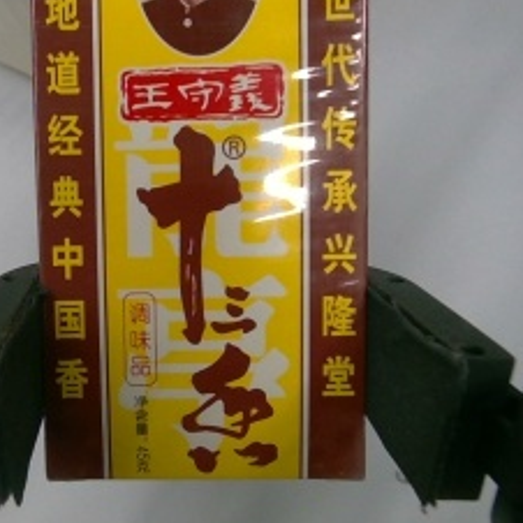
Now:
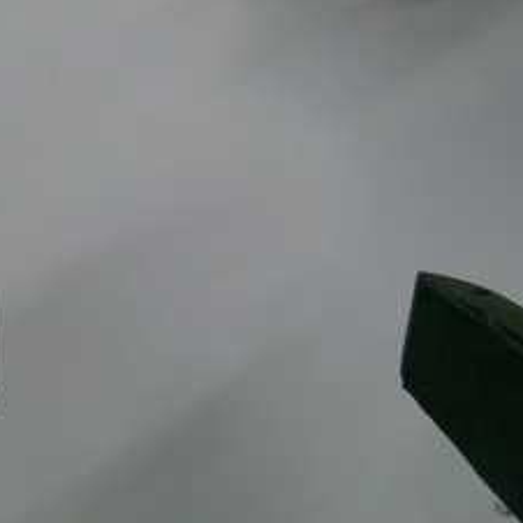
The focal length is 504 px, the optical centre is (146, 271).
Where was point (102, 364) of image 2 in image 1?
out of view
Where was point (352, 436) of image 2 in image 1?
out of view
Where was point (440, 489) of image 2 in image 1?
out of view
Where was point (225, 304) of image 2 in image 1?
out of view
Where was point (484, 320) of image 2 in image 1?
on the gripper
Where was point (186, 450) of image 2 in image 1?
out of view
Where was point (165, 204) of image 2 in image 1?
out of view
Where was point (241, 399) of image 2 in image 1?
out of view
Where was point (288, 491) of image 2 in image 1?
out of view
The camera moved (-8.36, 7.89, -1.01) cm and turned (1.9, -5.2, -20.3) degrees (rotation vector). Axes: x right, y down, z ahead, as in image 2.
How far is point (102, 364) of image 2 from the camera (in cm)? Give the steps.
Match in image 1: out of view, so can't triangulate
Depth ~ 16.7 cm
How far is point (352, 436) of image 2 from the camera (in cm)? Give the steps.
Match in image 1: out of view, so can't triangulate
Depth ~ 14.1 cm
